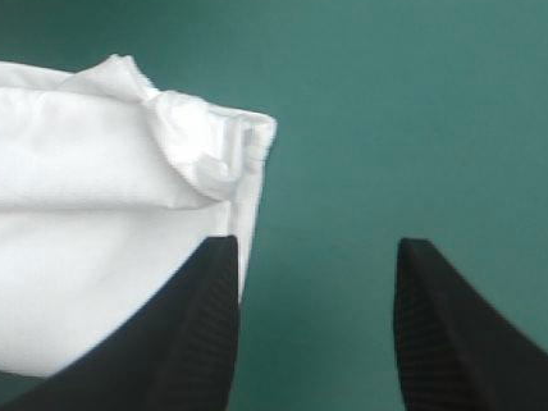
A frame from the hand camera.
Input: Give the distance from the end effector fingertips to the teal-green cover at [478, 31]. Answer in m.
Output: 0.268
